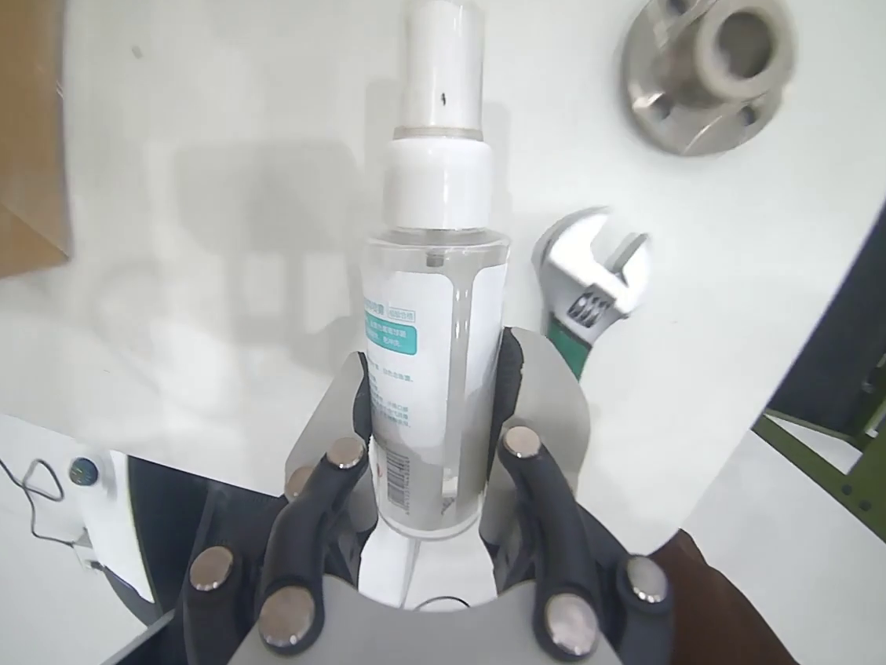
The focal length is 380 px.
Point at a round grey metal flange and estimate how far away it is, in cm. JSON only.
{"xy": [707, 71], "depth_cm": 10.2}
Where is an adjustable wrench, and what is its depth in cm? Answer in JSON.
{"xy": [592, 274], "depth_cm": 14.1}
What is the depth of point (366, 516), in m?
0.09
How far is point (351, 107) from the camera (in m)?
0.13
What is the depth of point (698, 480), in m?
0.18
